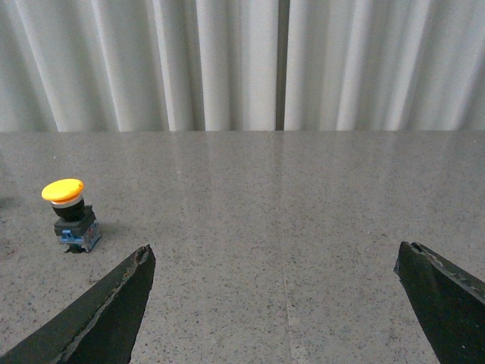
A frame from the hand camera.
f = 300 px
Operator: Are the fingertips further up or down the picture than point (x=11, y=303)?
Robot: up
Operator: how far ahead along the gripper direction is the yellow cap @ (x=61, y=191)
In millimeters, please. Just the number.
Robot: 180
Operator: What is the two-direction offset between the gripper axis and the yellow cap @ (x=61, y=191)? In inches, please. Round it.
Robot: left by 7 / down by 3
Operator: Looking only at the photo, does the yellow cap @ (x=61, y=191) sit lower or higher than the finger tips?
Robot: higher
